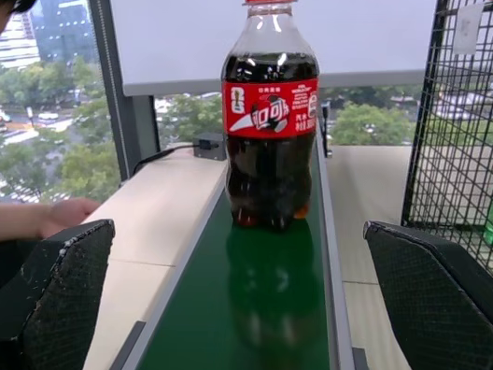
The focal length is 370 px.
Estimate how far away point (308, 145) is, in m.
0.242
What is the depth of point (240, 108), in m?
0.232
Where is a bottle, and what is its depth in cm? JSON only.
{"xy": [270, 72], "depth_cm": 21.7}
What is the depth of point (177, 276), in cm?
20.5
